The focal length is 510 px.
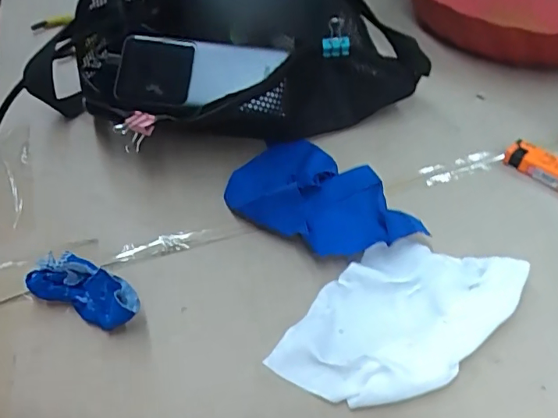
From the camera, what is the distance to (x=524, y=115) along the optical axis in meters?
0.40

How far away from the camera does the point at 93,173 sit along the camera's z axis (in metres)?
0.38

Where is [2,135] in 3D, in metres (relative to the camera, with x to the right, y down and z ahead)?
(-0.219, -0.059, 0.404)

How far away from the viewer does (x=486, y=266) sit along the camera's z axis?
0.30 m

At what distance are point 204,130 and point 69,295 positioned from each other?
147 millimetres

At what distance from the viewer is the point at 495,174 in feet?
1.19

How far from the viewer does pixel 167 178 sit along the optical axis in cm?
37.2

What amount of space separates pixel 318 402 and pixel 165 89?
0.743 feet

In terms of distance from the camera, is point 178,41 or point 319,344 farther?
point 178,41

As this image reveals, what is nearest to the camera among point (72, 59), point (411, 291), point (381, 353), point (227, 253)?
point (381, 353)

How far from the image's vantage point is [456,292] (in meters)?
0.28

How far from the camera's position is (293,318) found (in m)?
0.28

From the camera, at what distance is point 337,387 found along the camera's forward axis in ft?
0.83

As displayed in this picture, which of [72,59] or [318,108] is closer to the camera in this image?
[318,108]

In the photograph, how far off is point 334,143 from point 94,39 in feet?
0.67

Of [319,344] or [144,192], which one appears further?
[144,192]

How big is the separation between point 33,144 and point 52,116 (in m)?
0.03

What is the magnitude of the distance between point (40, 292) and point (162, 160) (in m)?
0.13

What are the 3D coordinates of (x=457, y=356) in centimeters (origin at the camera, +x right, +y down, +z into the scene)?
(9.1, 7.5, 25.8)

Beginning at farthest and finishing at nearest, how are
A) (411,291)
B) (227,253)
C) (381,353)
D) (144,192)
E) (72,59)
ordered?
(72,59)
(144,192)
(227,253)
(411,291)
(381,353)

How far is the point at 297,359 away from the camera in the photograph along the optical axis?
26.2cm

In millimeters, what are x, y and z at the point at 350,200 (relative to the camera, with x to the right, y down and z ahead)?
(46, -6, 327)

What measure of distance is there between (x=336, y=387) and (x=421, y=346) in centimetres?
4.8
